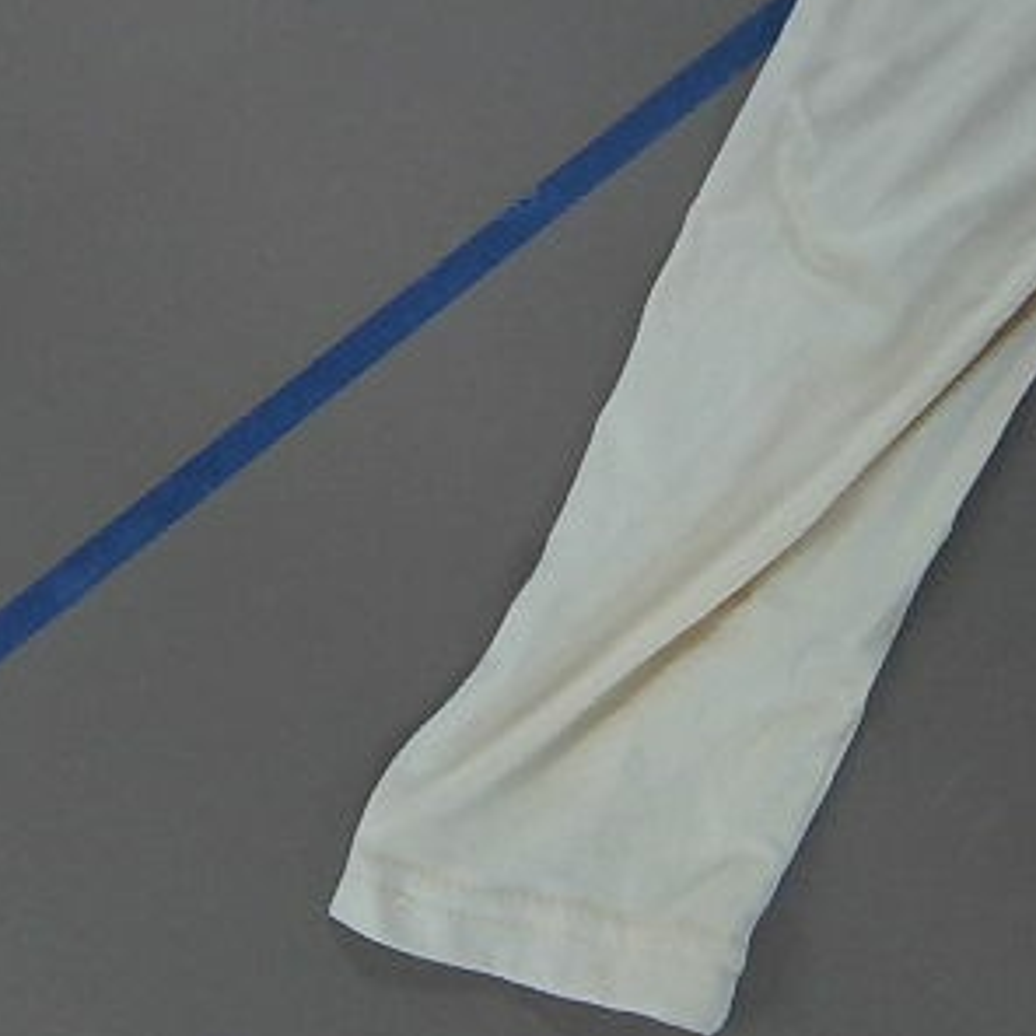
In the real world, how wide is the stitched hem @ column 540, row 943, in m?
0.020 m
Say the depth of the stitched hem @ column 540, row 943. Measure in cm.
37.6 cm
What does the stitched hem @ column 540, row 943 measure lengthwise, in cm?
9.2 cm
